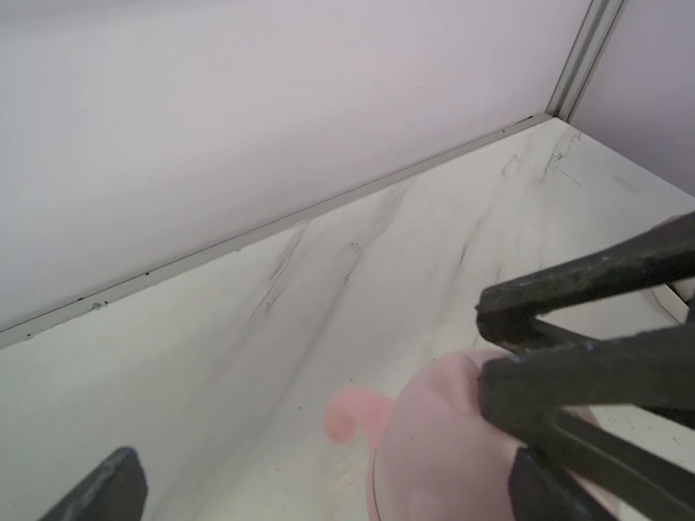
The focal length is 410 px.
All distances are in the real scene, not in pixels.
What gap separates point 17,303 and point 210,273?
0.495ft

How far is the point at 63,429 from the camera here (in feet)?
0.911

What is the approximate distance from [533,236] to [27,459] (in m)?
0.453

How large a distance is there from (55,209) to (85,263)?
0.187ft

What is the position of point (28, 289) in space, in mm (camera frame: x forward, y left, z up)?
(328, 257, -21)

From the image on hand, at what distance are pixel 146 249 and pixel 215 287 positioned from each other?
0.246ft

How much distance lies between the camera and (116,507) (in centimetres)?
8.4

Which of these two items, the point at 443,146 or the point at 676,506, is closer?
the point at 676,506

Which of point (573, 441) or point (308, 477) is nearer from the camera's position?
point (573, 441)

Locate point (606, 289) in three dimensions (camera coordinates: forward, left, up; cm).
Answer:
(11.3, -6.8, -0.7)

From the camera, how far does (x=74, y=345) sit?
315mm

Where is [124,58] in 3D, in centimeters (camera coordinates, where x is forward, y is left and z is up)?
(26.7, 14.9, 12.7)

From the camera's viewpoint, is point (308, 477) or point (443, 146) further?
point (443, 146)

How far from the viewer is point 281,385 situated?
1.021ft

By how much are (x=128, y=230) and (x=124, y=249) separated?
2.1 cm

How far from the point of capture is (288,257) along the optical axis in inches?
15.33

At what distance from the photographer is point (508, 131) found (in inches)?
23.06

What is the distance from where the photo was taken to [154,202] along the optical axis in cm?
34.7

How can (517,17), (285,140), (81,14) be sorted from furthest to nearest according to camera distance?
(517,17) → (285,140) → (81,14)

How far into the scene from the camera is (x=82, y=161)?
29.1 centimetres

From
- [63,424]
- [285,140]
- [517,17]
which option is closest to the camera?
[63,424]

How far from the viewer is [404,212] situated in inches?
17.44

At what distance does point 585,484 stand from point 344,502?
199 millimetres
